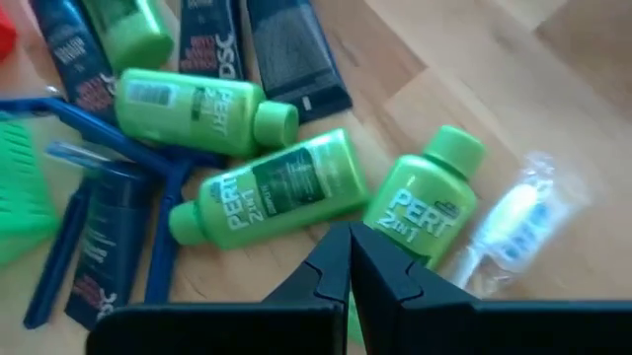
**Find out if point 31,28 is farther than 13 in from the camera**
No.

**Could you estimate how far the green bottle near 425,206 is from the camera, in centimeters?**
Roughly 12.8 cm.

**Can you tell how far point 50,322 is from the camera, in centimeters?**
The depth is 19.7 cm.

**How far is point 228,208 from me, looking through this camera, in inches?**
About 5.9 in.

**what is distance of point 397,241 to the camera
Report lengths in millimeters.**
I'd say 129 mm.

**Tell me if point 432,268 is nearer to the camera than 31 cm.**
Yes.

